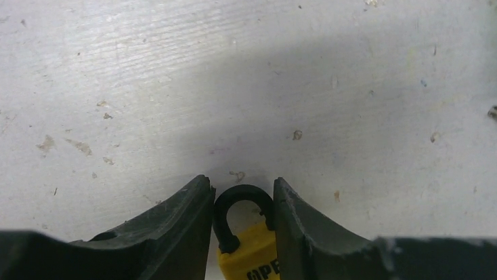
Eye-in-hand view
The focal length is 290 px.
> If the image is read out row by row starting from the top, is the yellow OPEL padlock at (247, 249) reached before the curved black shackle at (239, 192)? Answer in JSON.
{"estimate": "no"}
> In a y-up frame laid over the photo, is the y component of the offset vector from the yellow OPEL padlock at (247, 249) toward the curved black shackle at (239, 192) negative or positive? Answer in JSON.
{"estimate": "positive"}
